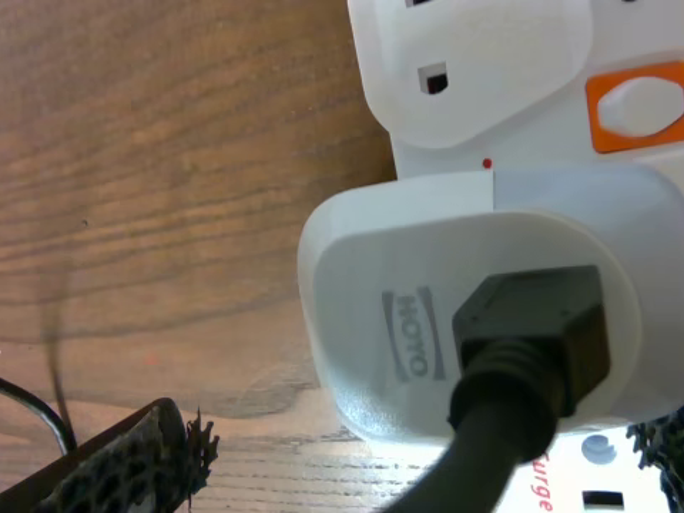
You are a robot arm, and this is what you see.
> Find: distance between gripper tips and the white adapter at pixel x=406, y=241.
~0.042 m
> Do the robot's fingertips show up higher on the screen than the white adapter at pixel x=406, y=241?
no
